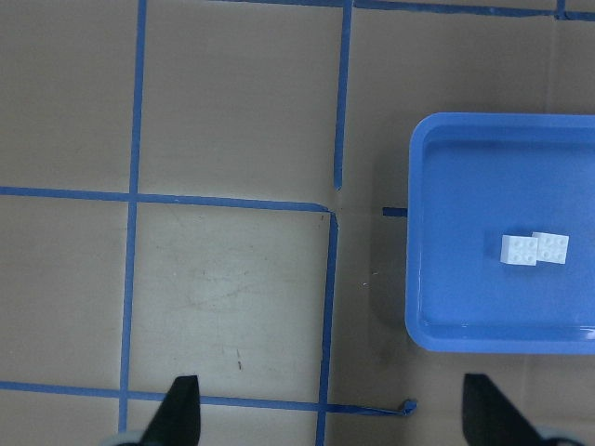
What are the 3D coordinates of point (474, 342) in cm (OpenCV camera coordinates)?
(19.7, 13.3, 48.7)

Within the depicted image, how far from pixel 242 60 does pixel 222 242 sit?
21.7 centimetres

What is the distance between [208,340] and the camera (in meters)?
0.52

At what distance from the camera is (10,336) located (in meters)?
0.53

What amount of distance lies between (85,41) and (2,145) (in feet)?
0.53

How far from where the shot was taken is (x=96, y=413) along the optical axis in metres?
0.53

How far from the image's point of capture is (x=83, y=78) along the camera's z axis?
0.51 m

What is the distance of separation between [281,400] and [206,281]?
17.1 cm

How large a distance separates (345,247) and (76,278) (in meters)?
0.33

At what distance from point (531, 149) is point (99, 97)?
514mm

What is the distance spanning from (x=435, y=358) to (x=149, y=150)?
42.4cm

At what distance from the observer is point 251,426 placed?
525mm

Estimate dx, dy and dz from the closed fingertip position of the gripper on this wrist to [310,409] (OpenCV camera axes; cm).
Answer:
(0.1, 16.6, 36.2)

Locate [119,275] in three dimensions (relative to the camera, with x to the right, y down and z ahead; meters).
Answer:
(-0.219, 0.061, 0.522)

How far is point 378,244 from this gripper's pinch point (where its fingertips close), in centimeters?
36.4

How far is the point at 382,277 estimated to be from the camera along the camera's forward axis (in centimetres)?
51.4

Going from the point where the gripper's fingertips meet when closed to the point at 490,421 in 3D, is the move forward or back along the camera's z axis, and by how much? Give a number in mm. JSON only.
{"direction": "back", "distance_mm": 36}

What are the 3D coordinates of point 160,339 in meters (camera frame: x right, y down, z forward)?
(-0.169, 0.140, 0.523)

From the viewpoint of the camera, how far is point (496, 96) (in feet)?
1.65

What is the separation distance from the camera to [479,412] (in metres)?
0.13

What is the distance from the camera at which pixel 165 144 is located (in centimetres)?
51.5

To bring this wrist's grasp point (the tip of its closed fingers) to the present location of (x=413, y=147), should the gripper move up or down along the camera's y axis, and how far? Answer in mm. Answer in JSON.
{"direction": "up", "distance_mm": 143}
